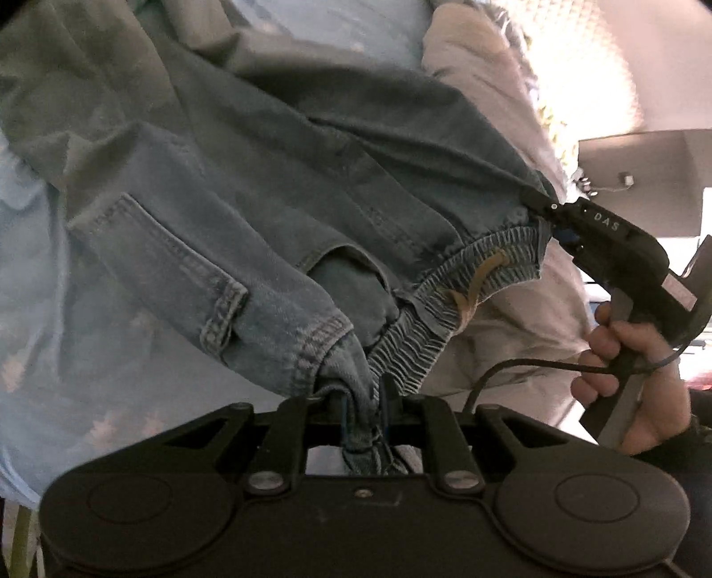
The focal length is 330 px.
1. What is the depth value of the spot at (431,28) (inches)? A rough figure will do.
20
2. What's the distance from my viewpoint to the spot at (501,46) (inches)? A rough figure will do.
18
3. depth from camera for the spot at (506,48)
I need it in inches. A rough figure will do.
19
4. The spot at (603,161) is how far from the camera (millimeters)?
1375
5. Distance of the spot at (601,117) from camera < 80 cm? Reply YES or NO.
NO
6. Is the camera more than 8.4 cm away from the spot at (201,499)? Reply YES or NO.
NO
